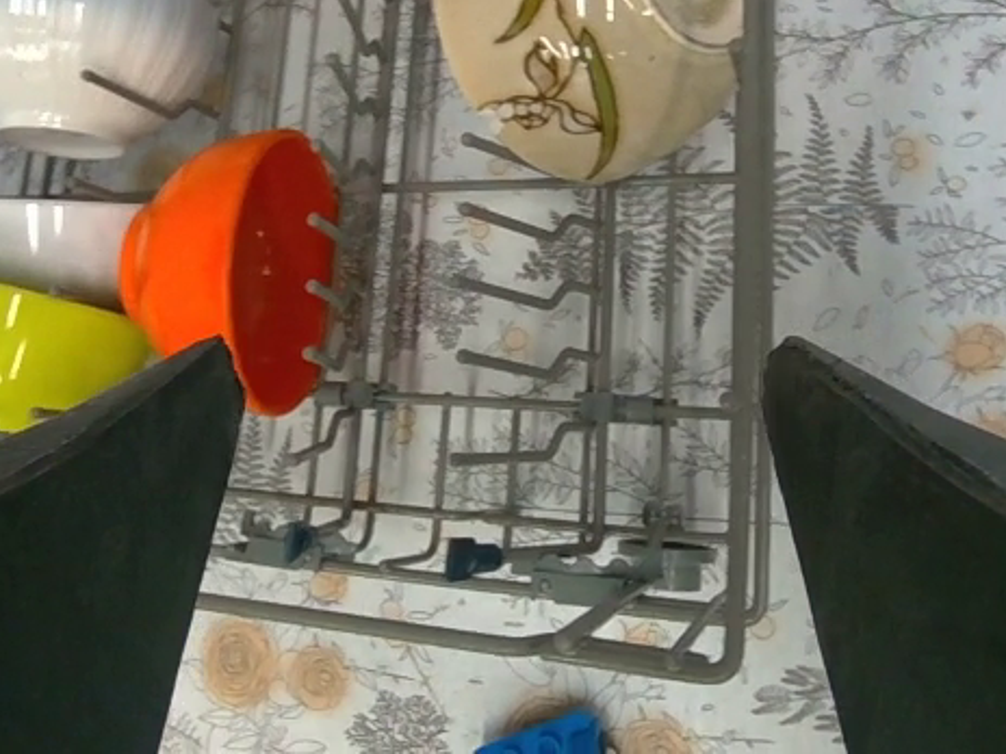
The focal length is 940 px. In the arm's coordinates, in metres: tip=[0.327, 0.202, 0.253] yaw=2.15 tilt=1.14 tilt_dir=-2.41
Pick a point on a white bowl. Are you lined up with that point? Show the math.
White bowl: at (44, 11)
Spot straight below the gripper: (706, 427)
Gap right in the image ≈ -0.224 m
Gap up in the image ≈ 0.155 m
Image right, in the arm's axes = (cos(yaw), sin(yaw)) = (cos(2.15), sin(2.15)) = (-0.547, 0.837)
Image up, in the arm's axes = (-sin(yaw), cos(yaw)) = (-0.837, -0.547)
Move = gap right · image right + gap up · image up = -0.224 · (-0.547, 0.837) + 0.155 · (-0.837, -0.547) = (-0.007, -0.272) m
Goal = tip + move = (0.327, 0.202) + (-0.007, -0.272) = (0.320, -0.070) m
Length of the move = √((-0.007)² + (-0.272)²) = 0.272 m
Lined up (within 0.02 m)? 0.272 ≥ 0.02, so no
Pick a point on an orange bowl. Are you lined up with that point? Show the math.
Orange bowl: at (222, 256)
Spot straight below the gripper: (706, 427)
Gap right in the image ≈ -0.141 m
Gap up in the image ≈ 0.054 m
Image right, in the arm's axes = (cos(yaw), sin(yaw)) = (cos(2.15), sin(2.15)) = (-0.547, 0.837)
Image up, in the arm's axes = (-sin(yaw), cos(yaw)) = (-0.837, -0.547)
Move = gap right · image right + gap up · image up = -0.141 · (-0.547, 0.837) + 0.054 · (-0.837, -0.547) = (0.032, -0.148) m
Goal = tip + move = (0.327, 0.202) + (0.032, -0.148) = (0.359, 0.054) m
Length of the move = √(0.032² + (-0.148)²) = 0.151 m
Lined up (within 0.02 m)? 0.151 ≥ 0.02, so no
